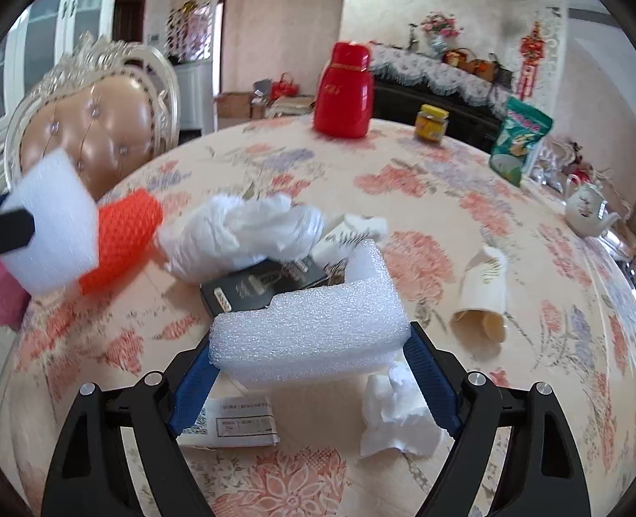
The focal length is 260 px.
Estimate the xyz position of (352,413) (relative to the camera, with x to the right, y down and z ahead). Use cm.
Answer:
(2.3, 10.3, 14.7)

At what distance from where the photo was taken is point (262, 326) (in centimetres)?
10.6

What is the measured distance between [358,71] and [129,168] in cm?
57.8

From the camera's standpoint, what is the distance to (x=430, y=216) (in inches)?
13.36

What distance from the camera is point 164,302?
0.191m

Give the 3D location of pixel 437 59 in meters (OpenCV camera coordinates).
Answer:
(1.132, -1.877, 1.666)

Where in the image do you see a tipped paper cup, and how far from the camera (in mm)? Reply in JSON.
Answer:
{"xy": [485, 290], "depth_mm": 191}

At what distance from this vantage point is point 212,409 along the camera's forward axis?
122mm

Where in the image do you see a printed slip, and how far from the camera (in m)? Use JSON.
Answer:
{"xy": [236, 422], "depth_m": 0.119}

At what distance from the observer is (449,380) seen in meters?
0.071

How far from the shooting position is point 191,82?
2196 millimetres

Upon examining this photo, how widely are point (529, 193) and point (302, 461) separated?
81.2 cm

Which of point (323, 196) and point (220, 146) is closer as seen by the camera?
point (323, 196)

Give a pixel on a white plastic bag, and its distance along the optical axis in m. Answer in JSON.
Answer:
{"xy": [244, 231], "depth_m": 0.171}

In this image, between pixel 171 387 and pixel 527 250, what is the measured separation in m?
0.473

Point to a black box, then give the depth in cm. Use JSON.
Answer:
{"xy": [260, 285], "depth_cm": 16.7}

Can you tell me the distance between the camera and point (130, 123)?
407mm

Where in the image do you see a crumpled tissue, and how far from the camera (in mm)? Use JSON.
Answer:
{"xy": [397, 414], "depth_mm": 112}

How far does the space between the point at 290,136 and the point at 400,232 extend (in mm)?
360

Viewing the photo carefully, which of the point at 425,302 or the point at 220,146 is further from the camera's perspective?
the point at 220,146

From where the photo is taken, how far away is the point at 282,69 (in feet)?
10.082

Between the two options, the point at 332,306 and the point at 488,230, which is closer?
the point at 332,306
